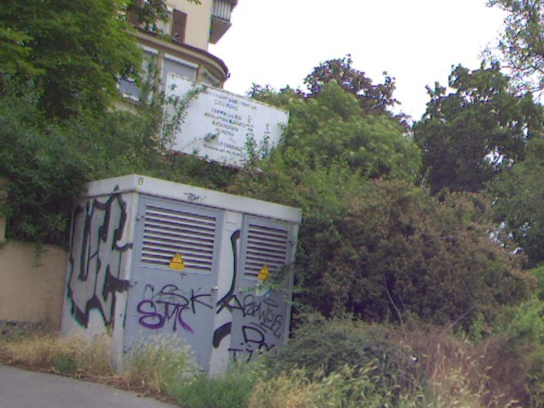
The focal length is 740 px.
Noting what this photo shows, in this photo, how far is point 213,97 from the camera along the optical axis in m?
13.7

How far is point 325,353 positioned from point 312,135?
7.93 m

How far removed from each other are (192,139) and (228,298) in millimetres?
3614

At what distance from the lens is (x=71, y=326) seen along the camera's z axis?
37.4 ft

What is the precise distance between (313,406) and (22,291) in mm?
5766

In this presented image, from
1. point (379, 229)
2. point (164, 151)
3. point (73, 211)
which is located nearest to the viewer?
point (379, 229)

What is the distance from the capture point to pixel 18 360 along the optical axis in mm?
9970

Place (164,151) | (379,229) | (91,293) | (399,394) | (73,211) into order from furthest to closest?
(164,151) > (73,211) > (91,293) > (379,229) > (399,394)

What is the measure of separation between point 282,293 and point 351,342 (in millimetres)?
3039

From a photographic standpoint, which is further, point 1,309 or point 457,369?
point 1,309

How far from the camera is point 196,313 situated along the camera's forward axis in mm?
10453

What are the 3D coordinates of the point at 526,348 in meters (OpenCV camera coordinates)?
(3.14, 1.70, 8.77)

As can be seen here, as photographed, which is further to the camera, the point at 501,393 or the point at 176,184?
the point at 176,184

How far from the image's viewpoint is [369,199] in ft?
38.1

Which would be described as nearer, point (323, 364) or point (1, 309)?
point (323, 364)

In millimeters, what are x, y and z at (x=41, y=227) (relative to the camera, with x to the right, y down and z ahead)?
(-3148, 377, 11552)

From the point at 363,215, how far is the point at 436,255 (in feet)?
3.86

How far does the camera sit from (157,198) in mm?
10236

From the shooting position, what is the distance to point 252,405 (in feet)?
24.2

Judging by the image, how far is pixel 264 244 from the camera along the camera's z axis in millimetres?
11066

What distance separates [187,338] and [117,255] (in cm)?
135

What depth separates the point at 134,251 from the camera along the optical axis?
1005 cm

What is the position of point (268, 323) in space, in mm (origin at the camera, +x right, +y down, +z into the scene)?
(-35, 1671, 11004)
